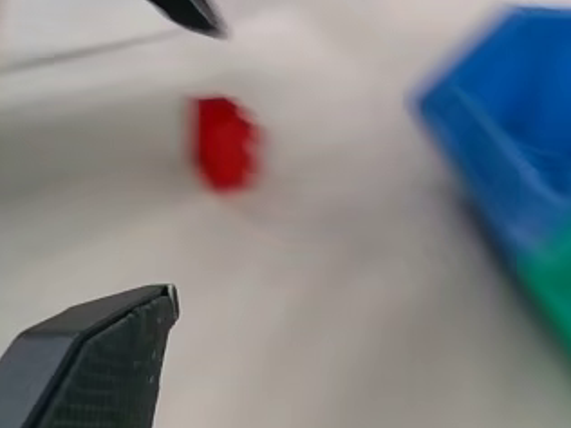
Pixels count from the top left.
**Could you tell me the width of the red block? Give it in meters.**
~0.030 m

**Where along the depth axis is the red block, counting from the camera? Give it in meters.**
~0.296 m

